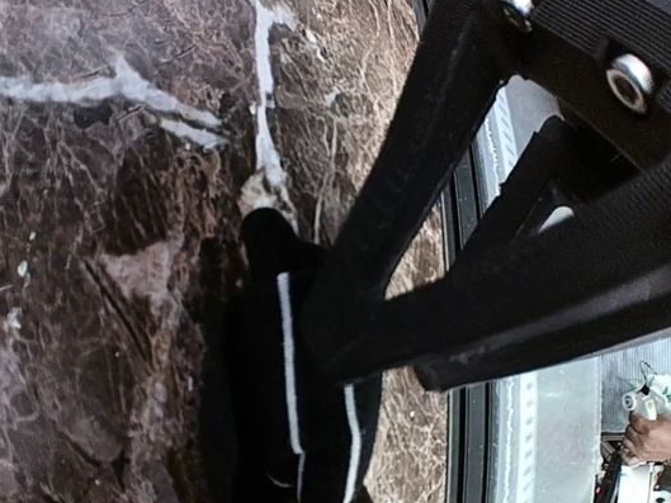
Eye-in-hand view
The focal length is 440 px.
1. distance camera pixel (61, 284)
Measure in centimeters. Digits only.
7
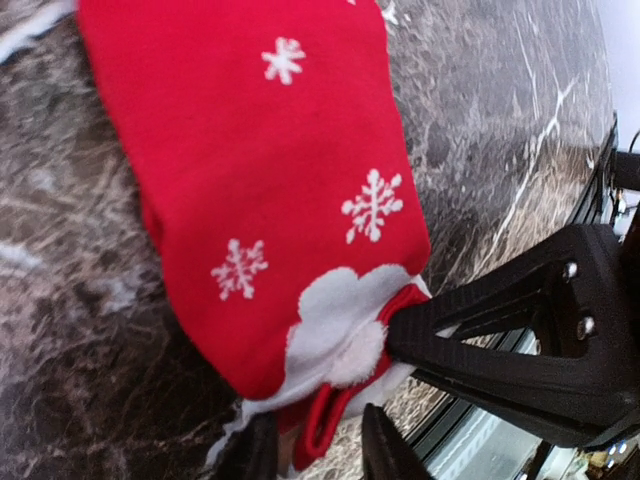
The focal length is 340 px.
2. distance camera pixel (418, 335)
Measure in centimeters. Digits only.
10
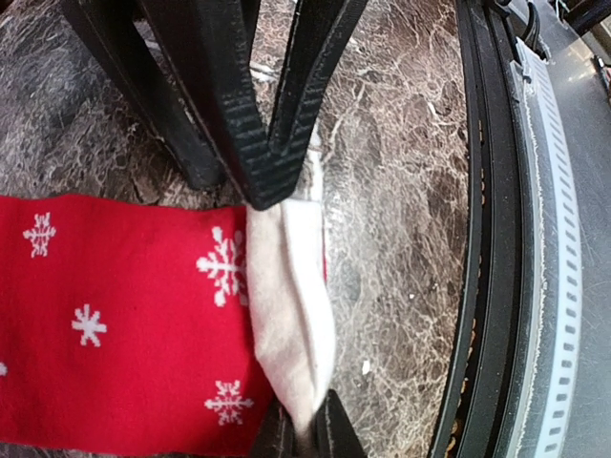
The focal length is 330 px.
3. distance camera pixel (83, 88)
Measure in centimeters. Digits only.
10
